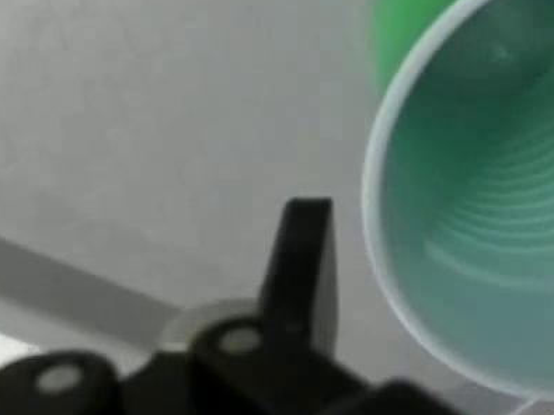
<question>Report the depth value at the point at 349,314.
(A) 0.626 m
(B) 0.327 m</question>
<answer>B</answer>
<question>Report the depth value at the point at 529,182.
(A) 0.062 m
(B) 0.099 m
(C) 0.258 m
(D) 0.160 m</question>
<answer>C</answer>
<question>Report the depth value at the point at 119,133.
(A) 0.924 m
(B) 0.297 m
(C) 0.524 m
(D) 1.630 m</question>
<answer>B</answer>
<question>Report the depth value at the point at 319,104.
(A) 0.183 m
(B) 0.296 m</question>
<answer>B</answer>
